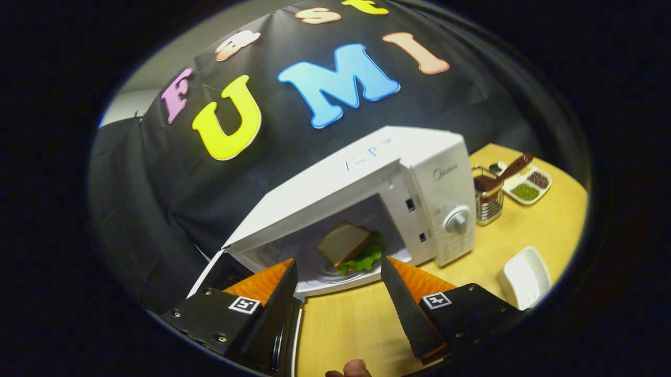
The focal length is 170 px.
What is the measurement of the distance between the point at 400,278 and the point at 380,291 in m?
0.232

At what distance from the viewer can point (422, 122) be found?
17.86 inches

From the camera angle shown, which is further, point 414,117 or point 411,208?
point 414,117

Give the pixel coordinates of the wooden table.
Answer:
[356, 324]

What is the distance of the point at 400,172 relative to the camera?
6.97 inches

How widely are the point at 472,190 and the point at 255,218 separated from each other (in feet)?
1.186

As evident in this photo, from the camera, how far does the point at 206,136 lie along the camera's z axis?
0.466m

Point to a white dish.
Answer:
(524, 277)

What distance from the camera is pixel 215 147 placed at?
0.481m

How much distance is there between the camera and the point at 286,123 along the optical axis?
1.541 ft

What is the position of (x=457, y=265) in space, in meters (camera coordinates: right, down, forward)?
(0.225, 0.154, 0.223)

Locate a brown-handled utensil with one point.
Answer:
(512,169)

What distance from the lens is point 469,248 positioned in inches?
8.14

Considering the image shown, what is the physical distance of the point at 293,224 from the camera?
208 millimetres

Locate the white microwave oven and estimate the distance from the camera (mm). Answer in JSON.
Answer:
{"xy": [419, 173], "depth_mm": 153}

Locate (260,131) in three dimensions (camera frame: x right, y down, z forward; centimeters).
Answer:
(-25.1, -22.8, 47.7)

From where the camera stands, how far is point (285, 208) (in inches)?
9.36

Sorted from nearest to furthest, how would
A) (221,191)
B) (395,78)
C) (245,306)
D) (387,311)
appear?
(245,306) → (387,311) → (395,78) → (221,191)

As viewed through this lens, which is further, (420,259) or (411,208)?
(420,259)

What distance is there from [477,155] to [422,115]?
0.275 meters

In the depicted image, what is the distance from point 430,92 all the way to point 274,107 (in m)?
0.532
